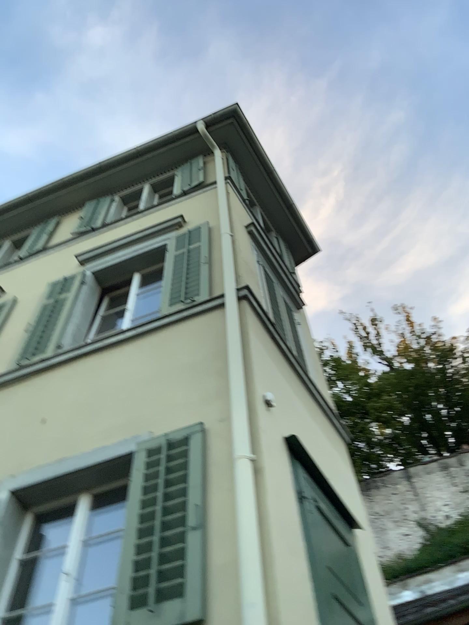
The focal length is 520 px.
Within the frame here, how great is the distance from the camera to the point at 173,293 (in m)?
4.90

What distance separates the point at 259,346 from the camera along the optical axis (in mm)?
3984

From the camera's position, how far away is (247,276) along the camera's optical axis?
4.76 metres

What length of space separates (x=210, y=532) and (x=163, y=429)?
955mm

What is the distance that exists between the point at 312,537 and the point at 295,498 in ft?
0.77

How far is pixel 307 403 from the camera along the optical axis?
4.63m

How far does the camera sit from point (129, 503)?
2.96 metres

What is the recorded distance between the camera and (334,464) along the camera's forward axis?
4637mm

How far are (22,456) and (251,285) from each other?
90.4 inches

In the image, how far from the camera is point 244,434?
3004 mm

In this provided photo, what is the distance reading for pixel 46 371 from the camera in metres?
4.62

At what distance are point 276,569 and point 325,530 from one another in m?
0.98

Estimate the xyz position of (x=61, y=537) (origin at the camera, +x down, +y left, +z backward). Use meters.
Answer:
(1.64, 1.23, -3.72)

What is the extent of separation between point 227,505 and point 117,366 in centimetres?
189

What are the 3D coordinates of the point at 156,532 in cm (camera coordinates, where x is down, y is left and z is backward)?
(116, 40, -269)

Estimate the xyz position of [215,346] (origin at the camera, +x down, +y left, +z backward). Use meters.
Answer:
(0.31, 0.14, -3.98)

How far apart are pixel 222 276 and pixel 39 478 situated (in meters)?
2.13

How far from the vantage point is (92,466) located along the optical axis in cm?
345
